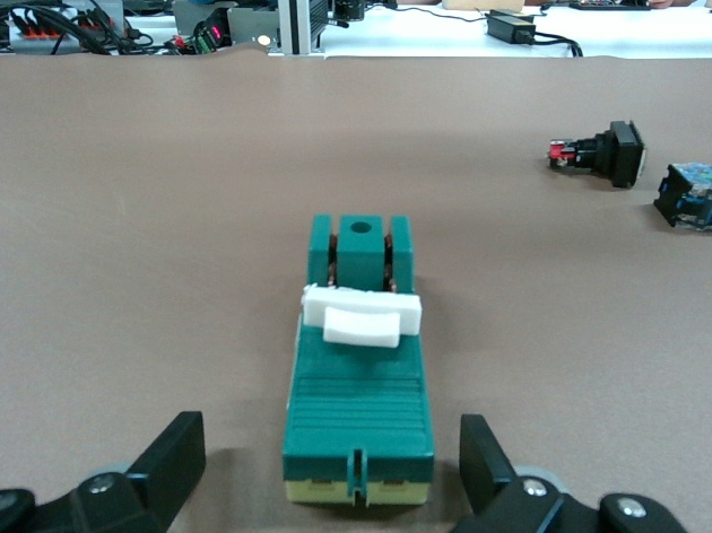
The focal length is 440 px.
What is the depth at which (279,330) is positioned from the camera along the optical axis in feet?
0.657

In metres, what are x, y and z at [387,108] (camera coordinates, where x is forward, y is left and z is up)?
(0.452, -0.032, 0.162)

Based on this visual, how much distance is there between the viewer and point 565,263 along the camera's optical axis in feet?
0.800

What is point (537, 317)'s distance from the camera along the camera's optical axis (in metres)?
0.209

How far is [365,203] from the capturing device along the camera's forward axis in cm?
29.5

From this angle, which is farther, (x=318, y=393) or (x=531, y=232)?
(x=531, y=232)

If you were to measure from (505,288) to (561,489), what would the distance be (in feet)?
0.347

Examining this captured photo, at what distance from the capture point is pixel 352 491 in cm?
12.5

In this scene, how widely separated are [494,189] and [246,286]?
7.53 inches

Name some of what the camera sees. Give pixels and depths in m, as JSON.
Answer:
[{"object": "block", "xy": [358, 387], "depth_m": 0.138}, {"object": "white toggle", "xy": [363, 316], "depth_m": 0.139}]

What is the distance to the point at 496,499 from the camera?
0.327 ft

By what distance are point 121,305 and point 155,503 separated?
0.401ft

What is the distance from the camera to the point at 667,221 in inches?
11.07

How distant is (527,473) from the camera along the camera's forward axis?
145 mm

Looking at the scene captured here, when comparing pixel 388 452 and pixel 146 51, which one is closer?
pixel 388 452

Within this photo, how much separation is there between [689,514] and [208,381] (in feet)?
0.570

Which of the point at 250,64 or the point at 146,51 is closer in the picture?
the point at 250,64

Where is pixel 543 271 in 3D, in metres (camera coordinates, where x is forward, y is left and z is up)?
(0.238, -0.102, -0.003)
